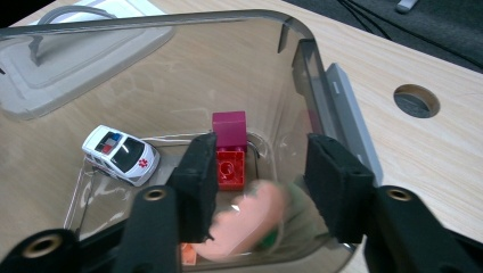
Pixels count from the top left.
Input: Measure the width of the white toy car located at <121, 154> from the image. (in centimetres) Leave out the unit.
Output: 4.0
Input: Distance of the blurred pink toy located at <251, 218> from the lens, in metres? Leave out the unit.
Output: 0.210
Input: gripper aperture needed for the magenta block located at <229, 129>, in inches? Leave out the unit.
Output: 1.2
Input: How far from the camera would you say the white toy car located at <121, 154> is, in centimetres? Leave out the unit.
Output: 22.0
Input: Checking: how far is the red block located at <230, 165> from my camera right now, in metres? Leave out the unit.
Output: 0.225
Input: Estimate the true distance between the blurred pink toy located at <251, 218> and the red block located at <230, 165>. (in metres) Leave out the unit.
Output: 0.050
